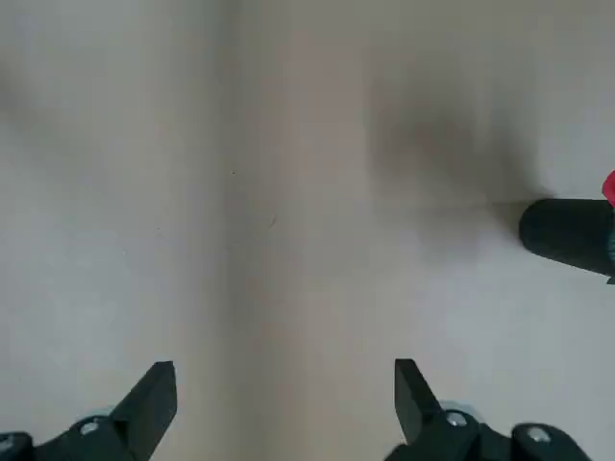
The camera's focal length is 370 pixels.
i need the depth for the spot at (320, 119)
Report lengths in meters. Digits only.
0.593
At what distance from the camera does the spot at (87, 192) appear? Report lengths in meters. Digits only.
0.604
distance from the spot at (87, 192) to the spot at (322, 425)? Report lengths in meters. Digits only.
0.559
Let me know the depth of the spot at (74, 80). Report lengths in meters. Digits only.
0.586
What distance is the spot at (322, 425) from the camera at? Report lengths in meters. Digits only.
0.646
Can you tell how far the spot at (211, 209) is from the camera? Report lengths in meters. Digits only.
0.607
